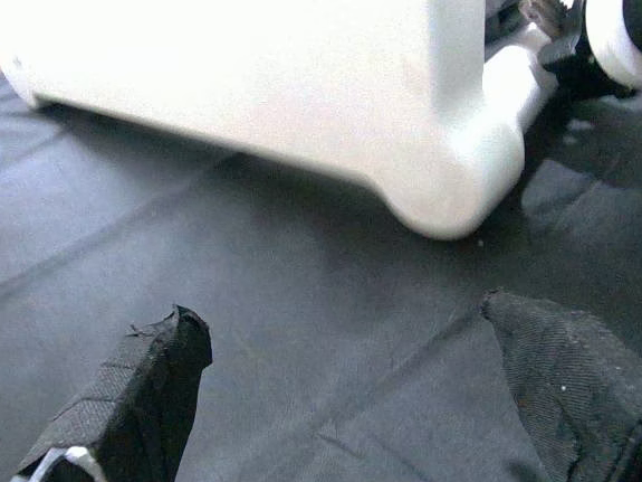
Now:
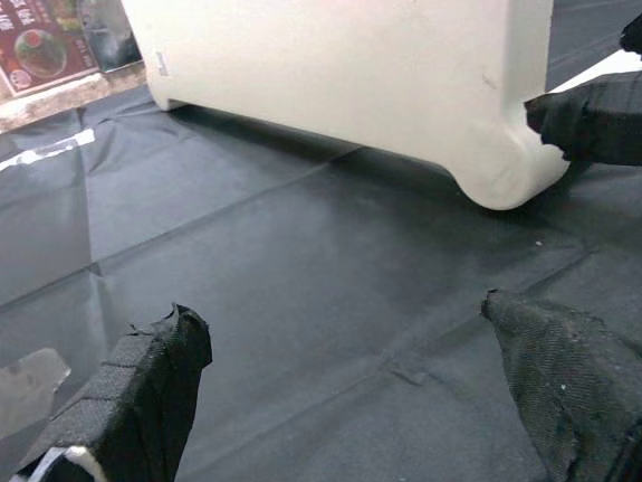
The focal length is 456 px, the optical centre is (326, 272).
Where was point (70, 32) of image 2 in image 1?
out of view
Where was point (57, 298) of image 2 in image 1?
out of view
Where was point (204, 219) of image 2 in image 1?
[82, 260]
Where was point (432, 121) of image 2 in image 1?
[353, 126]
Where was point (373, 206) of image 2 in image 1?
[291, 230]
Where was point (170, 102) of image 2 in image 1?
[36, 97]
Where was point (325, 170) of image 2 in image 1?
[230, 182]
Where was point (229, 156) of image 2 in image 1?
[112, 167]
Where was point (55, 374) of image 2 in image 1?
out of view
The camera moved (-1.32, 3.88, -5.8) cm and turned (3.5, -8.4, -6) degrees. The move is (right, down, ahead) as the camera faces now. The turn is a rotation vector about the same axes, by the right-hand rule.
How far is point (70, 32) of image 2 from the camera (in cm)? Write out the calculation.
Same point in image 1: out of view, so can't triangulate
Estimated depth ≈ 99.6 cm
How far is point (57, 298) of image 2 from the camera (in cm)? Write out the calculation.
Same point in image 1: out of view, so can't triangulate
Estimated depth ≈ 32.5 cm
